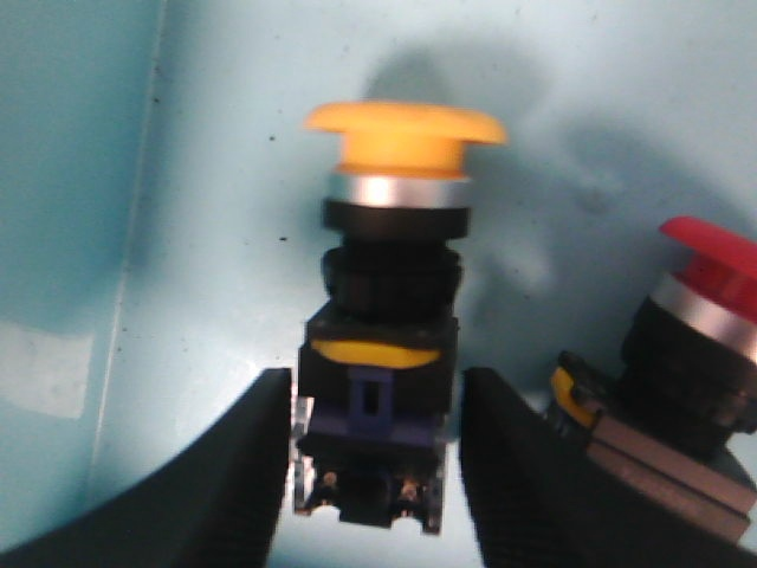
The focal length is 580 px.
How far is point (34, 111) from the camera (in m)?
0.112
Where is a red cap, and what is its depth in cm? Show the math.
Position in the image: (722, 272)
Edge pixels: (700, 292), (727, 231)
Apparent size = sqrt((727 - 700)^2 + (292 - 231)^2) = 67 px
Physical size ≈ 1.2 cm
Depth = focal length * physical size / apparent size = 580 * 1.2 / 67 = 10.4 cm
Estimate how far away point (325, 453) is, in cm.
10.8
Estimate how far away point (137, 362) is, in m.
0.153
